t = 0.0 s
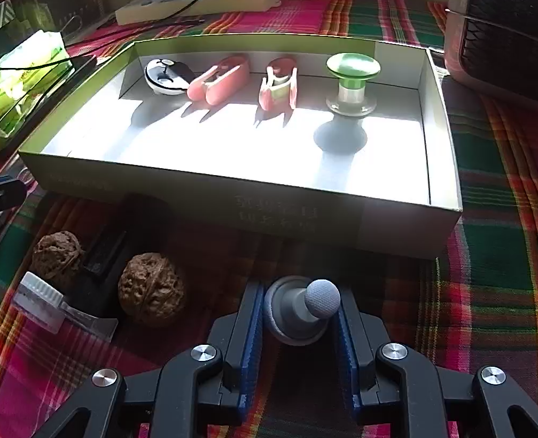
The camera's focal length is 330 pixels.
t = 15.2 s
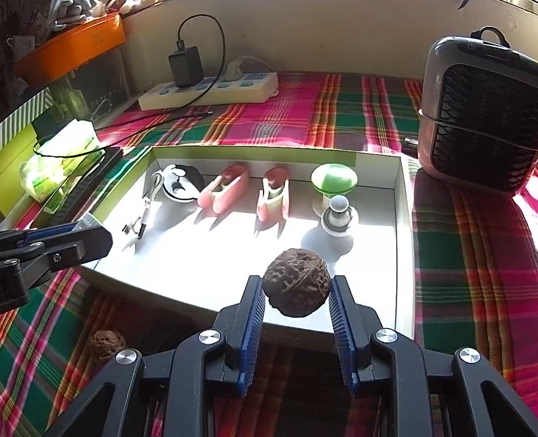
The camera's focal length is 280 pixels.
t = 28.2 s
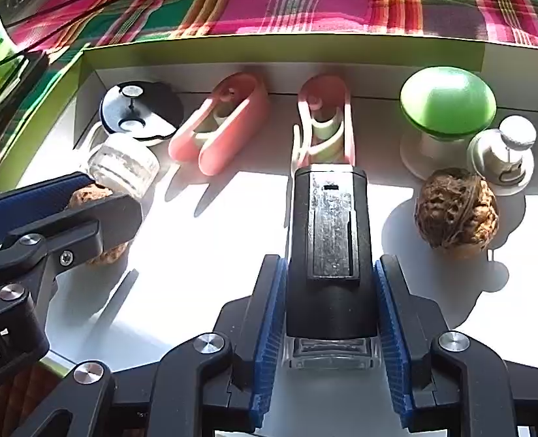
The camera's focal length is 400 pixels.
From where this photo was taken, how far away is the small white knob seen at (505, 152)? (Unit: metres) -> 0.12 metres.
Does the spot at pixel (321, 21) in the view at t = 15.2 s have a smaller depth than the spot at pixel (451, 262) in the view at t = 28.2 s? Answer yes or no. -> No.
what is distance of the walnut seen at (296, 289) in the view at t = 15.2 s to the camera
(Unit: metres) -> 0.11 metres.
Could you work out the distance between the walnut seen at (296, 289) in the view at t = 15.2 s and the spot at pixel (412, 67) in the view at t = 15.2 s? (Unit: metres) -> 0.48 metres.
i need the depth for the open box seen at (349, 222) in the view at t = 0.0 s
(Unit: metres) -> 0.13 metres.
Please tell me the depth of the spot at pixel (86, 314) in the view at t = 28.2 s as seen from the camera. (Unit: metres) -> 0.15 metres.
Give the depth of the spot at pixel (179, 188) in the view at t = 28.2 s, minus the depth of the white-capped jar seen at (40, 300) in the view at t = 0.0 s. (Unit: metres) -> 0.05 metres.
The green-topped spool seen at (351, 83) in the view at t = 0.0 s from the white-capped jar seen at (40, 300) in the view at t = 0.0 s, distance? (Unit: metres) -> 0.20 metres.
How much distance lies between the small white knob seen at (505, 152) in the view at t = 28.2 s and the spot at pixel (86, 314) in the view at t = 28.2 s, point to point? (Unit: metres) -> 0.17 metres.
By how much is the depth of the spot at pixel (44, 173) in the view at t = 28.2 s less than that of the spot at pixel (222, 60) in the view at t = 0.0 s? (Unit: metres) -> 0.04 metres.
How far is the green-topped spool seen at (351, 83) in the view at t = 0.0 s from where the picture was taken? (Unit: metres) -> 0.19 metres.
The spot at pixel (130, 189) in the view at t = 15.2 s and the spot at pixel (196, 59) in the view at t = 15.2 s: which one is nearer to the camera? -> The spot at pixel (130, 189) in the view at t = 15.2 s.
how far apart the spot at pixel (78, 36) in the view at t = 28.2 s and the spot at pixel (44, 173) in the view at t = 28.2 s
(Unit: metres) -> 0.17 metres.
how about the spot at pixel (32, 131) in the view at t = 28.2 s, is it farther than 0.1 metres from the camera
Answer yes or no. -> Yes.
